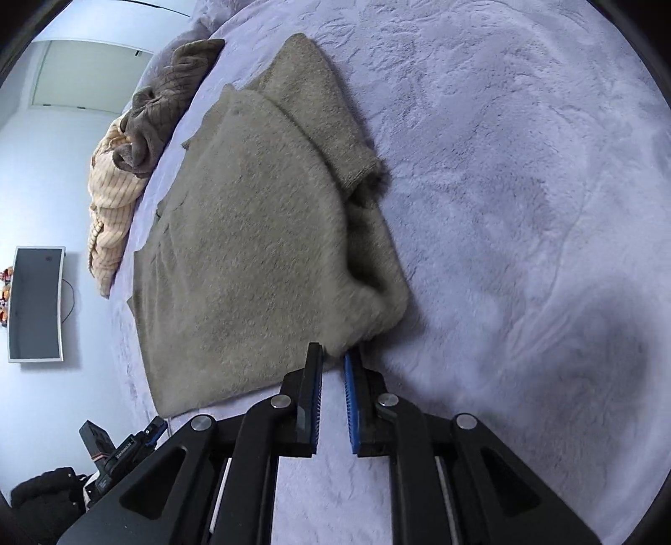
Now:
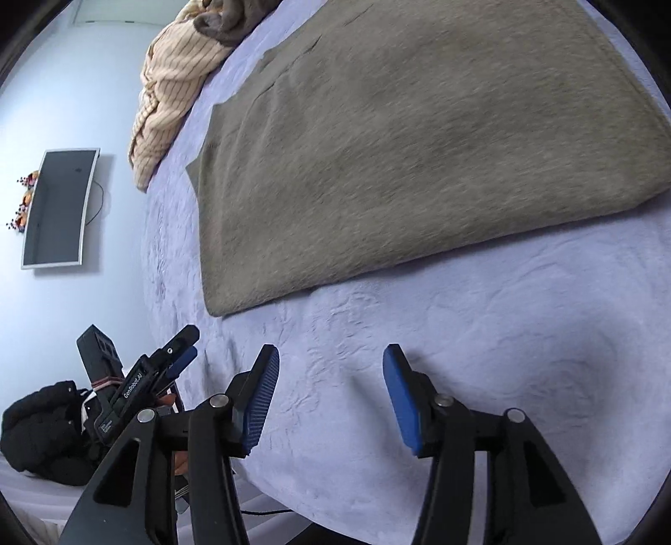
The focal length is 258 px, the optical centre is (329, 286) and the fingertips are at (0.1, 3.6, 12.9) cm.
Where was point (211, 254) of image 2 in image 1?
[152, 377]
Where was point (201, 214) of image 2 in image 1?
[140, 345]
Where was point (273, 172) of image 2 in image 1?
[165, 332]
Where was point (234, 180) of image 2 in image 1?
[151, 329]
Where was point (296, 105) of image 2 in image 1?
[167, 280]
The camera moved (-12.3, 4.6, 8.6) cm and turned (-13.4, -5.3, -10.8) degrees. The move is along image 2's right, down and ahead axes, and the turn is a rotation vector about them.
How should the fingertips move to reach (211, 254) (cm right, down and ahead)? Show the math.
Match in image 1: (152, 377)
Lens distortion: too large to triangulate
Estimated depth ~ 26.7 cm
Right of the camera ~ -13.3 cm
Down from the camera ~ -3.5 cm
From the fingertips = (right, down, depth) - fingertips = (-13.3, -3.5, 26.7) - (0.1, 3.6, 12.9) = (-13.4, -7.1, 13.8) cm
Between the fingers? no
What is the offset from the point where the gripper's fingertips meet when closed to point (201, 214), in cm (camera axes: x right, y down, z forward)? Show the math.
Match in image 1: (140, 345)
Lens distortion: too large to triangulate
Estimated depth ~ 27.4 cm
Right of the camera ~ -15.4 cm
Down from the camera ~ -8.7 cm
From the fingertips = (right, down, depth) - fingertips = (-15.4, -8.7, 27.4) - (0.1, 3.6, 12.9) = (-15.5, -12.3, 14.5) cm
Between the fingers? no
